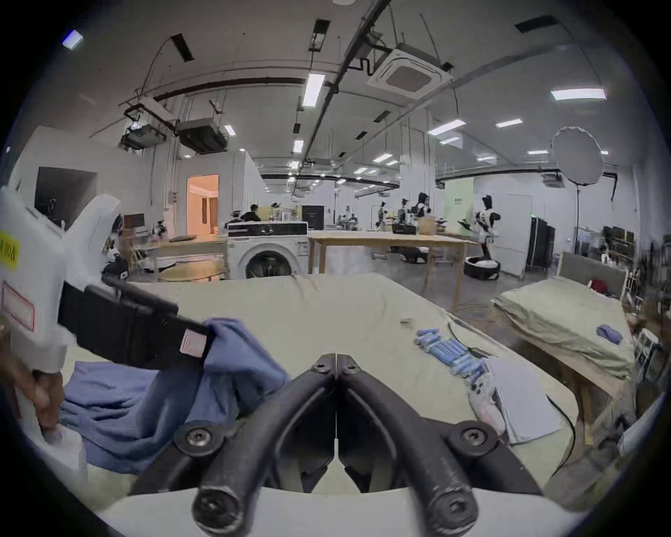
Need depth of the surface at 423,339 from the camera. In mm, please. About 477 millimetres from the camera.
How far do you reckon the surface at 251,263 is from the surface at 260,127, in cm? They're about 852.6 centimetres apart.
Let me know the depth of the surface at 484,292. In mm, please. I'd estimate 2459 millimetres.
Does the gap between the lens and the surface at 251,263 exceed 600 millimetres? yep
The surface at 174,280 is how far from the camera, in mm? It's roughly 1294 millimetres from the lens.
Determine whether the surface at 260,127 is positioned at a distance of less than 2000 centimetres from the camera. yep
